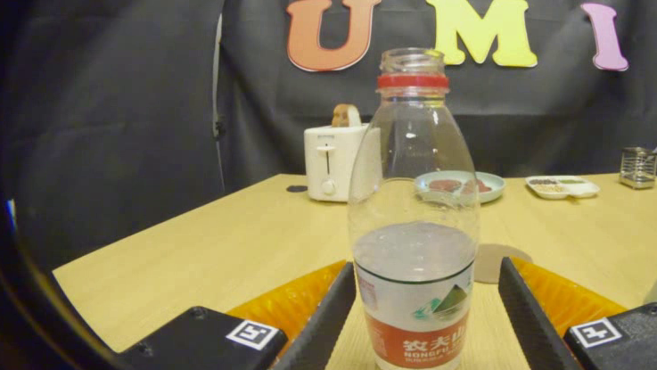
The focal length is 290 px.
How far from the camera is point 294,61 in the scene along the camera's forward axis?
84.2 cm

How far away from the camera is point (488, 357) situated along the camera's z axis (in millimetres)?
160

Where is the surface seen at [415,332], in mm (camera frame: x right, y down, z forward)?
(37, 88, 129)

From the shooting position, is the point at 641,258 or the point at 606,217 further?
the point at 606,217

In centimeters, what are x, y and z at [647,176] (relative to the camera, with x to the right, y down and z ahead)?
(72.5, 0.8, 37.4)

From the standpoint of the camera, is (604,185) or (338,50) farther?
(338,50)

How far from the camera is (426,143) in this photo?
11.3cm

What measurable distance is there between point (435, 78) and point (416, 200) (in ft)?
0.200

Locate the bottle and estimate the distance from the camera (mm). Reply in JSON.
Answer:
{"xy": [414, 223], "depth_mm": 117}

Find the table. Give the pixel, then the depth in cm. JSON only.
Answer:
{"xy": [203, 250], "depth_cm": 40.4}

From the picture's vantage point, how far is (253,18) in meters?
0.838

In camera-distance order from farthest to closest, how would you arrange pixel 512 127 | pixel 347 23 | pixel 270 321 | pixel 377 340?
pixel 347 23
pixel 512 127
pixel 377 340
pixel 270 321

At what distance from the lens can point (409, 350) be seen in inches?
5.36

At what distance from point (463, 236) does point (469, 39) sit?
2.715 feet

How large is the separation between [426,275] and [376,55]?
0.807 meters

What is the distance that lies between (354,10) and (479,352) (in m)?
0.977

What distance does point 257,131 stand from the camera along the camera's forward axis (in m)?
0.945

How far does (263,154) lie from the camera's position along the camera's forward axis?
3.139 feet

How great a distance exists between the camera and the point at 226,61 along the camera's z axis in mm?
906
